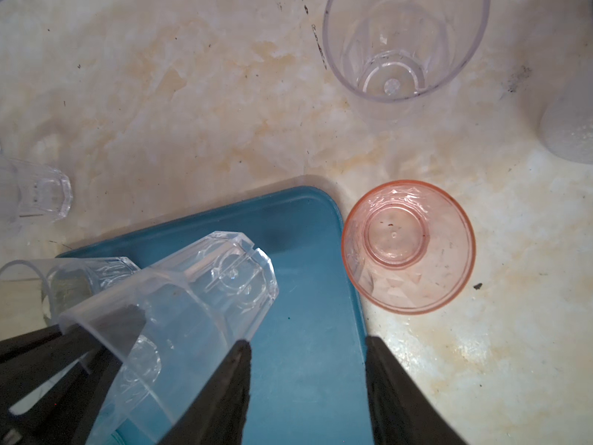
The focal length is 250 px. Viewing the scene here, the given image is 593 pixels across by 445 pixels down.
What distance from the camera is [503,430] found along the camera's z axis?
19.8 cm

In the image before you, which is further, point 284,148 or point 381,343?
point 284,148

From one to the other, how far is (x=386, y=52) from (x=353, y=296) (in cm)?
20.5

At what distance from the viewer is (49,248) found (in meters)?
0.342

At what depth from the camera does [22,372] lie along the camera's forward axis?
109mm

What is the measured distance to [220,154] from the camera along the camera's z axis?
0.266m

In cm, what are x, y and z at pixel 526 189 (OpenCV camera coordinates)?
(18.1, -2.4, 19.0)

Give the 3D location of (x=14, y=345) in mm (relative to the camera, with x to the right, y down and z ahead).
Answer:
(-135, 55, 125)

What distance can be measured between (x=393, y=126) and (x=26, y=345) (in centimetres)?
27.1

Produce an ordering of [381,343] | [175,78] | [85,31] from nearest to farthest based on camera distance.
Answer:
[381,343] < [175,78] < [85,31]

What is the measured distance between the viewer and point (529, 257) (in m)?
0.190

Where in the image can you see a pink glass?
(408,246)

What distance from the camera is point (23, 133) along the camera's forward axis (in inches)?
13.79

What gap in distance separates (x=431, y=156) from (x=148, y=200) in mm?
301

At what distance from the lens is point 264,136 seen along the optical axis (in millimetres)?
252

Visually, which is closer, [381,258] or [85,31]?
[381,258]

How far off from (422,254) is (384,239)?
33 mm

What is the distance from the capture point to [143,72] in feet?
0.957
